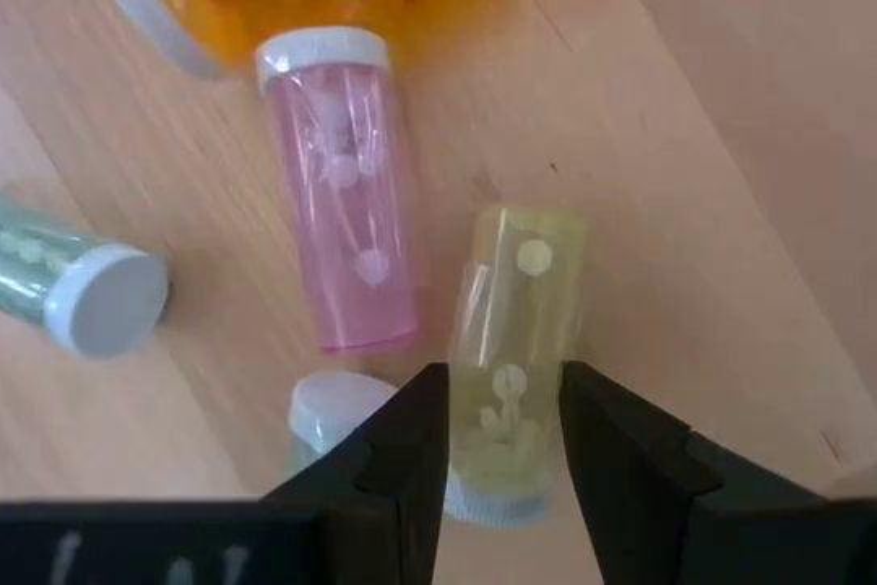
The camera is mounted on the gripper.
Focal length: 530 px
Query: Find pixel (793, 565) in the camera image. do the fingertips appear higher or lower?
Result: The fingertips are higher in the camera image.
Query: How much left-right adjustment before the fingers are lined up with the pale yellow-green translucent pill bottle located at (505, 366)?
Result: 0.2 centimetres to the left, roughly.
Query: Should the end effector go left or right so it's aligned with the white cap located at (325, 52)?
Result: Left.
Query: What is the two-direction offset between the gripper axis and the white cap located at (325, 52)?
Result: The alignment correction needed for the white cap located at (325, 52) in the end effector's frame is 3.6 centimetres to the left and 6.3 centimetres up.
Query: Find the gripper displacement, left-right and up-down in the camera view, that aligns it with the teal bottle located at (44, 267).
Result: I'd say 10.0 centimetres to the left and 2.2 centimetres up.
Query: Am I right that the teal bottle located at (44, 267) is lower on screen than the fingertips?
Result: No.
